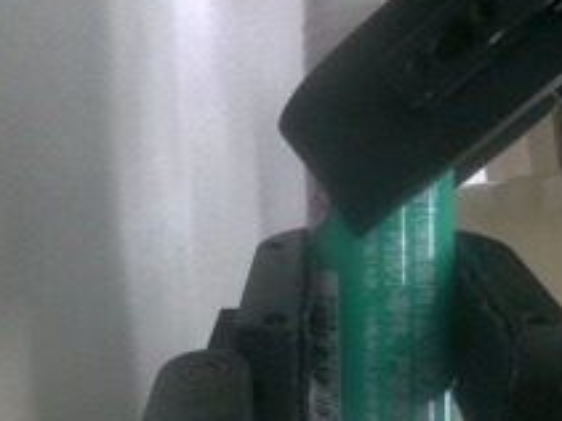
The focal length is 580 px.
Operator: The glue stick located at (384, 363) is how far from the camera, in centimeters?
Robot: Approx. 7.9cm.
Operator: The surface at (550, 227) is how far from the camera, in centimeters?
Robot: Approx. 15.6cm.
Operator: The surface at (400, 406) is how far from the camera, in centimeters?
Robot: Approx. 7.8cm.
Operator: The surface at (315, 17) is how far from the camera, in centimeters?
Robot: Approx. 9.0cm.
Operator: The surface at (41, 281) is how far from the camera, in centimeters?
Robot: Approx. 11.3cm.
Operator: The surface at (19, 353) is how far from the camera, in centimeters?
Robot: Approx. 10.7cm.
